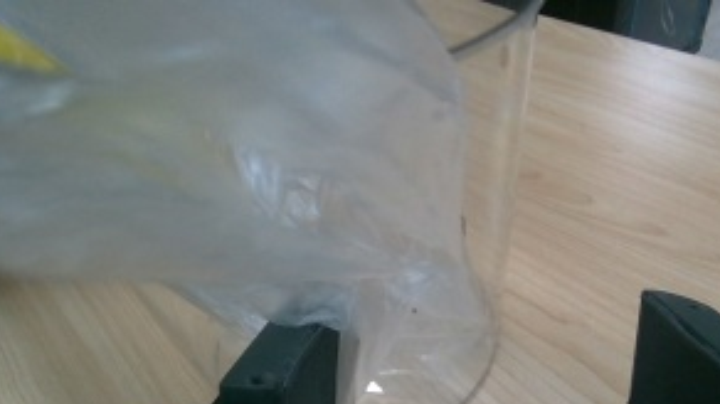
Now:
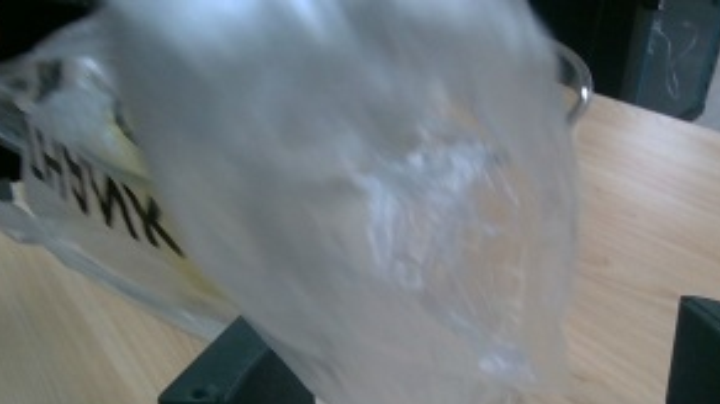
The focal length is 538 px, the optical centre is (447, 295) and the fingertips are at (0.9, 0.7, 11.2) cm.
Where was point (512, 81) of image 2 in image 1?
out of view
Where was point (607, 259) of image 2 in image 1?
[591, 197]
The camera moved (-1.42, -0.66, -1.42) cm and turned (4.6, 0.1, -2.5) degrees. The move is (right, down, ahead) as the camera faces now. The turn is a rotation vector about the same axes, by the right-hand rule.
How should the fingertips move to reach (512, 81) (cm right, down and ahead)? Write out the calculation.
Match in image 1: out of view, so can't triangulate
Depth ≈ 9.8 cm
Right of the camera = (x - centre x) × depth / focal length = (512 - 447) × 9.8 / 538 = 1.2 cm
Down from the camera = (y - centre y) × depth / focal length = (81 - 295) × 9.8 / 538 = -3.9 cm
Offset = (right, down, depth) - fingertips = (1.2, -3.9, 9.8) - (0.9, 0.7, 11.2) = (0.3, -4.6, -1.4) cm
Between the fingers? no
